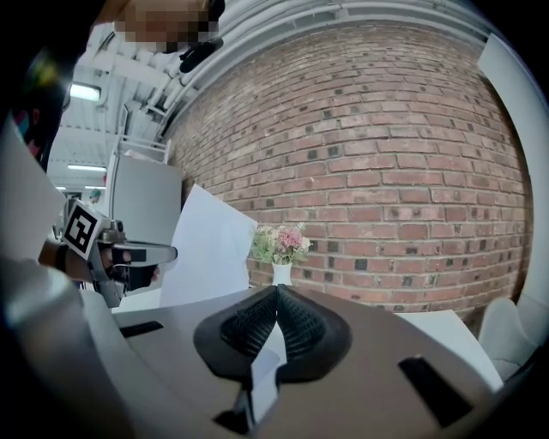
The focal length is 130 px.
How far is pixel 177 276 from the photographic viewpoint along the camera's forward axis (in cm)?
19.8

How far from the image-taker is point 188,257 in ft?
0.71

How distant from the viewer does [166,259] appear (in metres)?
0.17

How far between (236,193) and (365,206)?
609 millimetres

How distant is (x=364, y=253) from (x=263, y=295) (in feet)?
1.47

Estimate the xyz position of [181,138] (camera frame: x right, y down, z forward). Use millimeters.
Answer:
(-1096, -945, 1143)

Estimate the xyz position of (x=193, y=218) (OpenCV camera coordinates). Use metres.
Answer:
(-0.164, -0.005, 0.230)

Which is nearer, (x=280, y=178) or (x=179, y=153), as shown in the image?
(x=280, y=178)

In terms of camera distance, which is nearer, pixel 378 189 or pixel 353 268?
pixel 378 189

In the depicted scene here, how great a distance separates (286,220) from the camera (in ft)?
1.78

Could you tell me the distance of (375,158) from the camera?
37.0 centimetres

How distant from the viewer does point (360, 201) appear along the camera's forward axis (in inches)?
15.93

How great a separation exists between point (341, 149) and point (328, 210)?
0.24m

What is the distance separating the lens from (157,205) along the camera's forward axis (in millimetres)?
775

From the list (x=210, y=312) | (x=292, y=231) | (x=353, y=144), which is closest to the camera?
(x=210, y=312)

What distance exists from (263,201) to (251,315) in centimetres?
54.8

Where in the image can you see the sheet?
(210,249)

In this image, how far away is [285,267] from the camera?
36.2 centimetres
